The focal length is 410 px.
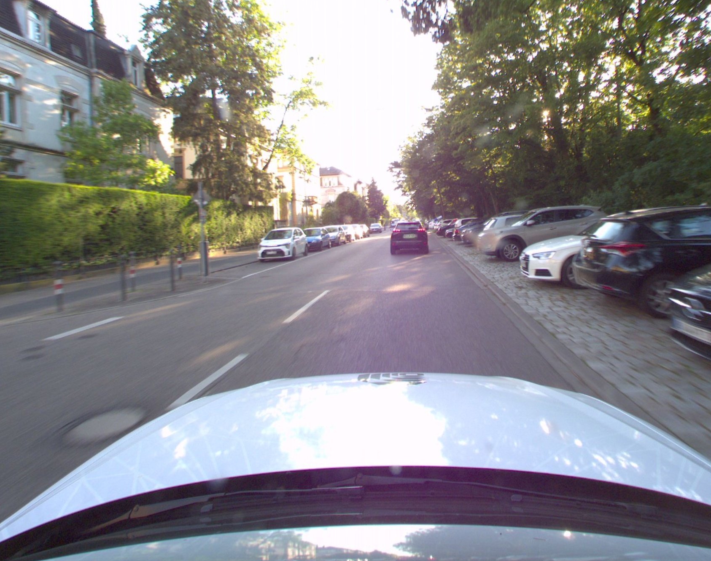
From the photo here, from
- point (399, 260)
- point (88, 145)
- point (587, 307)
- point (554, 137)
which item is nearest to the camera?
point (587, 307)

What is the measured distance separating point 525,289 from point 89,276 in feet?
48.1

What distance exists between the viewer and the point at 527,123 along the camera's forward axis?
18.3 metres

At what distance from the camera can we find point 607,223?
6052 mm

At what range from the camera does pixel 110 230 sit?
1624 cm

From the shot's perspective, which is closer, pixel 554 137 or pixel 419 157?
pixel 554 137

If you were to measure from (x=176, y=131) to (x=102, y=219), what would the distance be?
10660mm

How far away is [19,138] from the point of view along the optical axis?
18.9 meters

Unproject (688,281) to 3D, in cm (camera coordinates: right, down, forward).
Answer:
(326, 1, 381)

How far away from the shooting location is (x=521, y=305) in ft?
22.9

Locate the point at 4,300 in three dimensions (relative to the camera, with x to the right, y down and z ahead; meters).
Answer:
(-9.38, 0.43, 11.95)

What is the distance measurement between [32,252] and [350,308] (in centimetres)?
1124

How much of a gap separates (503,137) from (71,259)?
1804 centimetres

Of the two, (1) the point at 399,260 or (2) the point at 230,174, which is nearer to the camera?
(1) the point at 399,260

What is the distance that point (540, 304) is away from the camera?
692cm

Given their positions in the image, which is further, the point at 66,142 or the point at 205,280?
the point at 66,142

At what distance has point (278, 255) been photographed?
60.9 feet

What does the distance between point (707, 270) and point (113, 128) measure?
76.3ft

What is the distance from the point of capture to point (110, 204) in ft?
53.0

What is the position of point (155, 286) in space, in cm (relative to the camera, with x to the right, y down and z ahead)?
(-581, 9, 1268)

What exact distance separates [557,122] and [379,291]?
49.6 feet

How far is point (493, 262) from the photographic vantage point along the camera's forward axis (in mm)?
13263

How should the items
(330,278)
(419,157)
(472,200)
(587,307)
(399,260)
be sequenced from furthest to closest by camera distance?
(472,200) → (419,157) → (399,260) → (330,278) → (587,307)
